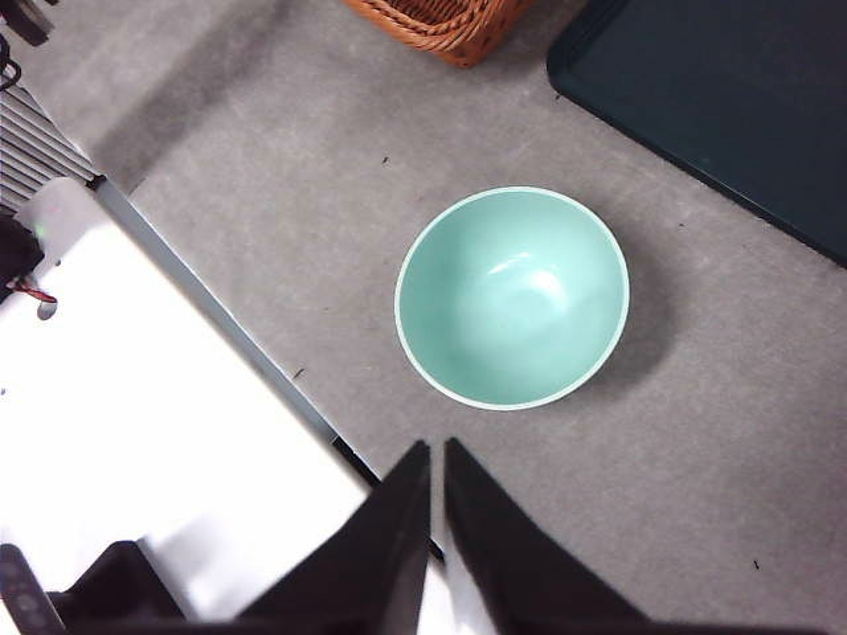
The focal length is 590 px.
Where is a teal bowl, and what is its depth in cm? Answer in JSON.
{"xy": [514, 295], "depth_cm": 35.2}
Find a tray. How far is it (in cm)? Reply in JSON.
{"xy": [720, 111], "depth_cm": 35.2}
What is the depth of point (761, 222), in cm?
33.0
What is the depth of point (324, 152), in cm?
43.2
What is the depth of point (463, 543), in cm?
9.1
